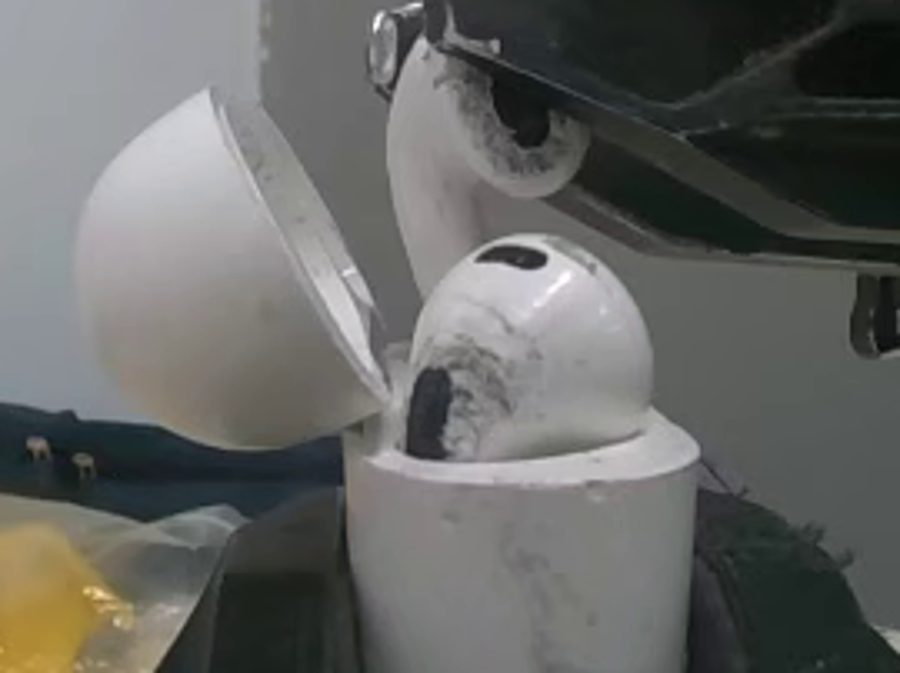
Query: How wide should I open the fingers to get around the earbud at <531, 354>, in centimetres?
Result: 1.3
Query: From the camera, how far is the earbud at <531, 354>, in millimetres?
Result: 70
